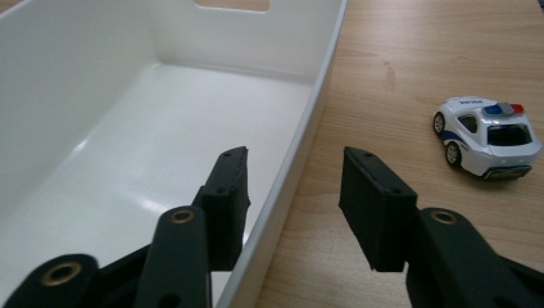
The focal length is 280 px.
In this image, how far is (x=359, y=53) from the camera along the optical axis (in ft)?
0.88

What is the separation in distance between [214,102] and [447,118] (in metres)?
0.18

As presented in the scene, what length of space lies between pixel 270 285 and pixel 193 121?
14.2cm

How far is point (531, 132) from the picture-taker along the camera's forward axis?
0.524 feet

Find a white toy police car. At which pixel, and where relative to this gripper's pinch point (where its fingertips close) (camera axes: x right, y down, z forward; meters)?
[488,134], offset (0.118, -0.018, 0.049)

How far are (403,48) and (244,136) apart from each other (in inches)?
6.99

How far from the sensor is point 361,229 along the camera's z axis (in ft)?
0.28

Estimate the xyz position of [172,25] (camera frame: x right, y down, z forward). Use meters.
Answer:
(-0.091, -0.118, 0.255)

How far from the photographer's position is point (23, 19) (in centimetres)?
17.9

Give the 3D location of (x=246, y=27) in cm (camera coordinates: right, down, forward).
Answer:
(-2.1, -10.7, 23.6)

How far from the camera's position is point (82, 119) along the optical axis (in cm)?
22.5

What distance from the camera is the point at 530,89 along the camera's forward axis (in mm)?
219

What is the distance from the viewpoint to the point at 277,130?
0.22 m

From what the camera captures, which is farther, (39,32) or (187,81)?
(187,81)

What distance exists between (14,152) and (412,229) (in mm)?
240

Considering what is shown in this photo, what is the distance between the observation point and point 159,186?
0.20m

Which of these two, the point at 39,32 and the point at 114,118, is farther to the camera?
the point at 114,118

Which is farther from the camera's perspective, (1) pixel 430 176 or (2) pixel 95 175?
(2) pixel 95 175
